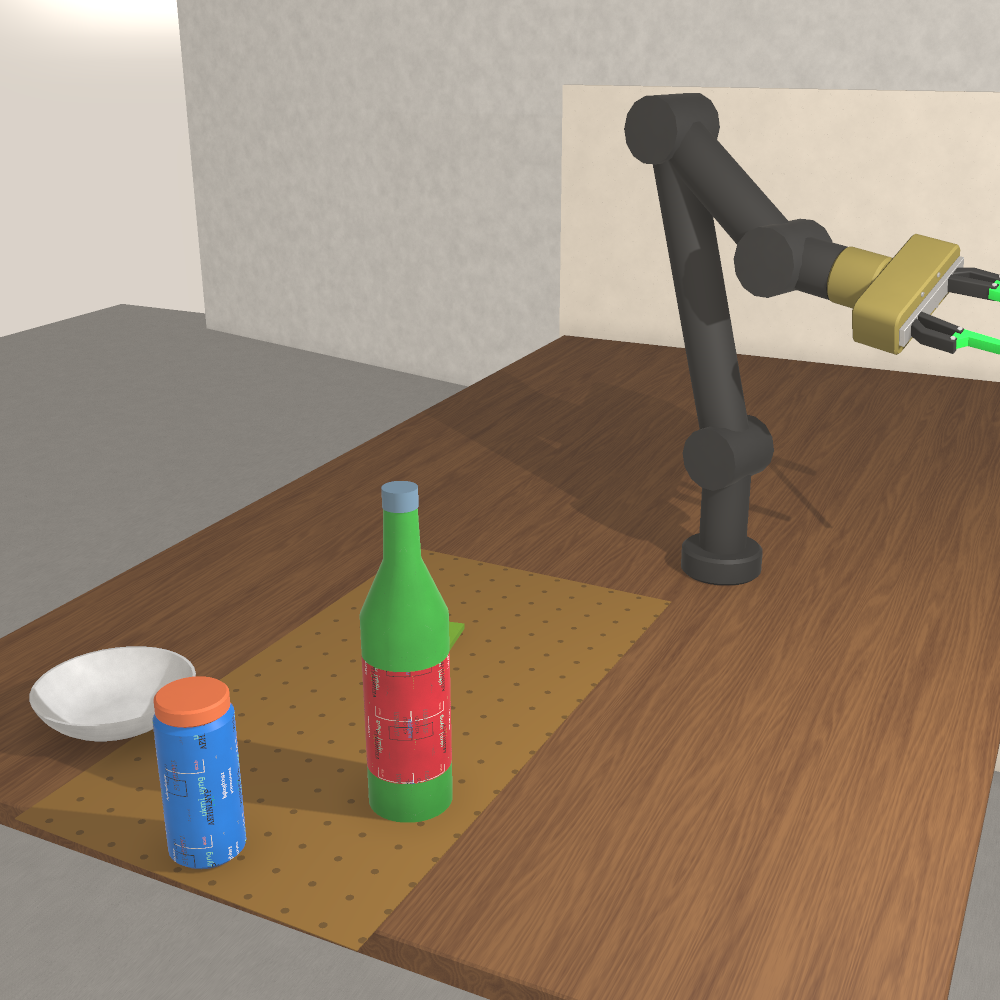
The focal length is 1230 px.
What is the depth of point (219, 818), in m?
1.008
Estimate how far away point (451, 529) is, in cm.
171.7
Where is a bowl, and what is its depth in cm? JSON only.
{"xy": [107, 691], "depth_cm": 128.4}
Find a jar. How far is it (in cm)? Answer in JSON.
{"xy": [199, 772], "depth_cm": 98.6}
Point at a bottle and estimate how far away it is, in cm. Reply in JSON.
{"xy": [406, 673], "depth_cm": 103.1}
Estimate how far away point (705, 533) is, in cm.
154.9
